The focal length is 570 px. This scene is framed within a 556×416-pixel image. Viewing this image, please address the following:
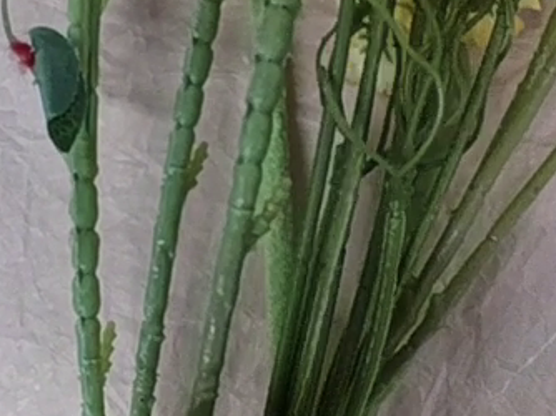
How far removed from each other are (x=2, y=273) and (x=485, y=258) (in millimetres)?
119

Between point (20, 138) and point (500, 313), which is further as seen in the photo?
point (20, 138)

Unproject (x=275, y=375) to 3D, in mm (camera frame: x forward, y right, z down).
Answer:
(114, 0, 34)

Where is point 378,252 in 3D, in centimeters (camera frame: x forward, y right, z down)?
(11.3, 2.0, 0.9)

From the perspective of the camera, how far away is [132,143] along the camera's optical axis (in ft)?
0.448

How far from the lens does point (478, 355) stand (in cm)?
11.7

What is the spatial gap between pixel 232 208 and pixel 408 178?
3.4 centimetres

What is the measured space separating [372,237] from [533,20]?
6.5 cm

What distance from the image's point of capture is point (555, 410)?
0.369 ft

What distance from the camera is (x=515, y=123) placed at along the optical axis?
11.6cm

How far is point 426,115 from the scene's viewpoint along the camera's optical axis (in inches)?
3.93

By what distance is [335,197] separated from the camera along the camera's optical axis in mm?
111

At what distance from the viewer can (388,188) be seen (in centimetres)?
10.7

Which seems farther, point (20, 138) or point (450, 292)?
point (20, 138)

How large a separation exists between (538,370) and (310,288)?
0.055 meters

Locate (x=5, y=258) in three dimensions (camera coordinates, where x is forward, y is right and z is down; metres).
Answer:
(0.137, -0.071, 0.014)

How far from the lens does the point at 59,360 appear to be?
131 millimetres

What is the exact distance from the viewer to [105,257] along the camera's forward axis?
0.133 meters

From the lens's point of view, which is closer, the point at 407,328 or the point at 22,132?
the point at 407,328

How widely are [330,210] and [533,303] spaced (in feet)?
0.168
